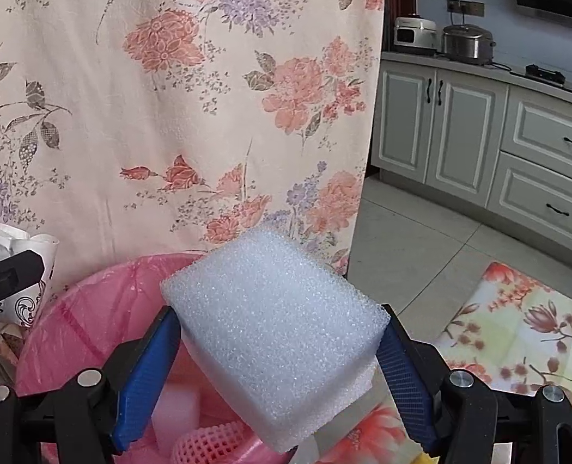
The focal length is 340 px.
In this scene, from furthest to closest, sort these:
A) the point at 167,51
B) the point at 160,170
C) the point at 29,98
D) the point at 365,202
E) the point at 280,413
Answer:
the point at 365,202 > the point at 160,170 > the point at 167,51 > the point at 29,98 > the point at 280,413

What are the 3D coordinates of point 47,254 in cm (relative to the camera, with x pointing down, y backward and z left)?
(1.4, -17.1, 14.8)

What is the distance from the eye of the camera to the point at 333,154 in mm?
545

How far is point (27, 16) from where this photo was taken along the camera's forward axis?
0.193 metres

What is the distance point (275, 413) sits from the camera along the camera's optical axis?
7.8cm

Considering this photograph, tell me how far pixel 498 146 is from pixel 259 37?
1.412 meters

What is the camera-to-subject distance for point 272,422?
7.8 cm

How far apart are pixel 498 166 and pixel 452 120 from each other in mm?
319

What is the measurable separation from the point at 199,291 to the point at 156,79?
0.951ft

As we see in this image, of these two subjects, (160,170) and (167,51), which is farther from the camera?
(160,170)

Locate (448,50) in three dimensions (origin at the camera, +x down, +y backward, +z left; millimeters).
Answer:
(-937, -1410, -848)

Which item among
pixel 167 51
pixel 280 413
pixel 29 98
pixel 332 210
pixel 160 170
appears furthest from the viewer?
pixel 332 210

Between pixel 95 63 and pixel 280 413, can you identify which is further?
pixel 95 63

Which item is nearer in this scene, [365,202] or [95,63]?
[95,63]

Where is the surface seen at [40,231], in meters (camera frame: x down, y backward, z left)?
(0.000, -0.288, 0.260)

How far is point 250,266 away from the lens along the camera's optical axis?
0.373ft

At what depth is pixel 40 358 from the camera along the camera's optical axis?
0.220 meters

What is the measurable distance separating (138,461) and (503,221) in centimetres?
174.1

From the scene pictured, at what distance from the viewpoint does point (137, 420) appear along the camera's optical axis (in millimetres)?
71

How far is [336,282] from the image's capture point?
4.32 inches

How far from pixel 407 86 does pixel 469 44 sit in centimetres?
42.1

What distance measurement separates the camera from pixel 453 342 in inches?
11.75
